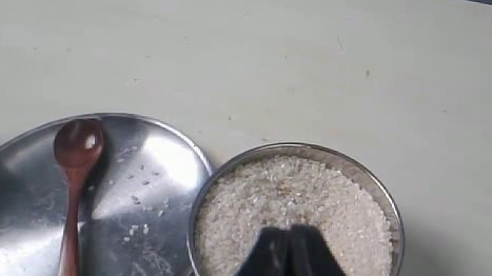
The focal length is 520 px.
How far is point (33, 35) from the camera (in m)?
0.552
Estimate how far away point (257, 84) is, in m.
0.520
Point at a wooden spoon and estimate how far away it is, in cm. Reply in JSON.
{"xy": [78, 143], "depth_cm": 43.5}
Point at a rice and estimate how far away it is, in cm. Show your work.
Location: (279, 191)
Endpoints: (198, 219), (390, 233)
Size in the image = sqrt((390 - 198)^2 + (233 - 219)^2) = 193 px
Physical size: about 12.6 cm
Distance = focal length * physical size / size in the image = 520 * 12.6 / 193 = 33.9 cm
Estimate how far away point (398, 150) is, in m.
0.470
